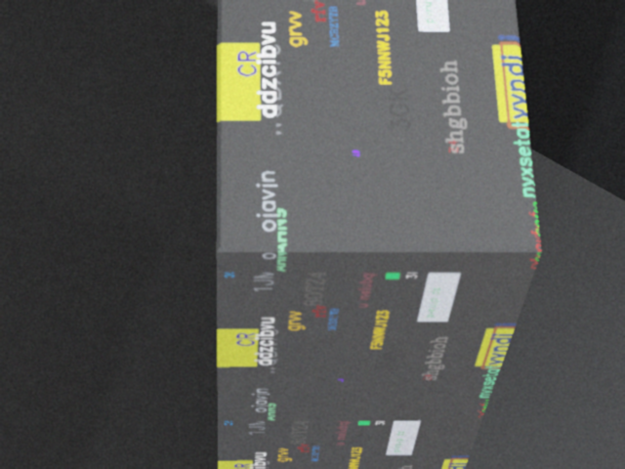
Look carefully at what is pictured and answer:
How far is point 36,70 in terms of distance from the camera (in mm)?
649

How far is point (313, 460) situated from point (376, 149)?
110 mm

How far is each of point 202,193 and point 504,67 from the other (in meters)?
0.31

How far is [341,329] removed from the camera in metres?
0.34

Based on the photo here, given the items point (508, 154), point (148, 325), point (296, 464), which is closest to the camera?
point (508, 154)

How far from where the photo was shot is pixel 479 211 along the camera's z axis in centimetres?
31.1

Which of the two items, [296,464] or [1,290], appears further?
[1,290]

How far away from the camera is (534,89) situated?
61.2 centimetres

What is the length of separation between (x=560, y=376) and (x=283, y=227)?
1.009 ft

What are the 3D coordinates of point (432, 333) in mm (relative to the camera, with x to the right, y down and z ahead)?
(25, 21, 338)

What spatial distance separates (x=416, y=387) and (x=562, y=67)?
25.8cm

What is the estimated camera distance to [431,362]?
351mm

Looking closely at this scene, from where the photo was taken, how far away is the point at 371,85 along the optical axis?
32.4cm

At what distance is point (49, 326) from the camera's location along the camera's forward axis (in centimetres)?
59.5

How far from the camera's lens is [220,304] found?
324mm

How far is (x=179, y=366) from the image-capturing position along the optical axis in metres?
0.59

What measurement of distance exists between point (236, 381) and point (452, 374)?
0.05 meters

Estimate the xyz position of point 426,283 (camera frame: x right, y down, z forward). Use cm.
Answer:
(2.2, 1.0, 31.8)

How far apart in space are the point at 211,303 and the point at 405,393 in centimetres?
24.5

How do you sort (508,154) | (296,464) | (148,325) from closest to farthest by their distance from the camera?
(508,154)
(296,464)
(148,325)

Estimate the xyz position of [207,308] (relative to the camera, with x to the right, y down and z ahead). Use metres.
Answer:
(-0.039, 0.027, 0.602)

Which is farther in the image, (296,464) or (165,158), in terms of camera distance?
(165,158)
